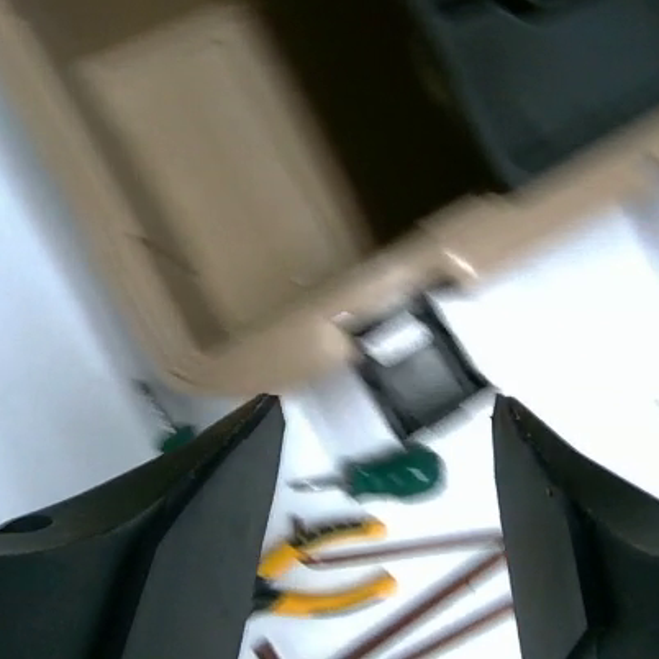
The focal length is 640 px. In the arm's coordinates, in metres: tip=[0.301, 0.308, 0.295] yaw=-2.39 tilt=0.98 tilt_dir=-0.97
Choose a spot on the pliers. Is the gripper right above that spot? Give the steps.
Pliers: at (272, 599)
Spot straight below the gripper: (312, 392)
Offset right in the image ≈ -0.023 m
Offset up in the image ≈ -0.130 m
Image right, in the arm's axes = (cos(yaw), sin(yaw)) = (cos(-2.39), sin(-2.39)) = (-0.731, -0.683)
Image up, in the arm's axes = (-sin(yaw), cos(yaw)) = (0.683, -0.731)
Move = offset right × image right + offset up × image up = -0.023 × (-0.731, -0.683) + (-0.130) × (0.683, -0.731) = (-0.072, 0.111) m
Goal = tip + move = (0.301, 0.308) + (-0.072, 0.111) = (0.229, 0.419) m
Length of the move = √((-0.072)² + 0.111²) = 0.132 m
Lined up (within 0.02 m)? 0.132 ≥ 0.02, so no
